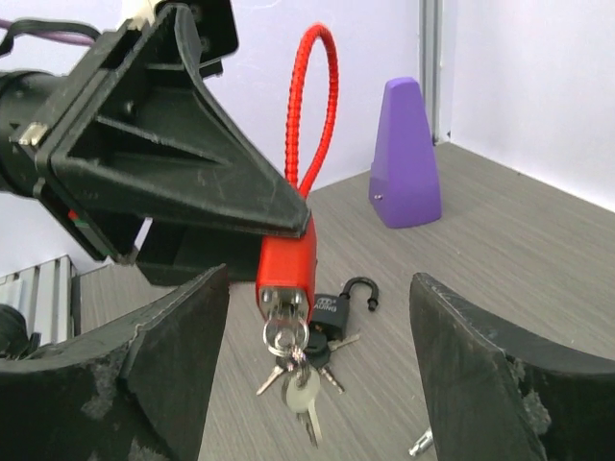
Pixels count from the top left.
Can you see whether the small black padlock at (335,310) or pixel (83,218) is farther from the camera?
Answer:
the small black padlock at (335,310)
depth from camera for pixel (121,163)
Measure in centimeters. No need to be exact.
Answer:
15cm
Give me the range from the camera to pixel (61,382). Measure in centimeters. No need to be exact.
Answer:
6cm
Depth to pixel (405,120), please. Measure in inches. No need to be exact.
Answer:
22in
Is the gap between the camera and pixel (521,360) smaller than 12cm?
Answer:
yes
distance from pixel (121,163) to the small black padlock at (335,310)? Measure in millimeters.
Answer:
343mm
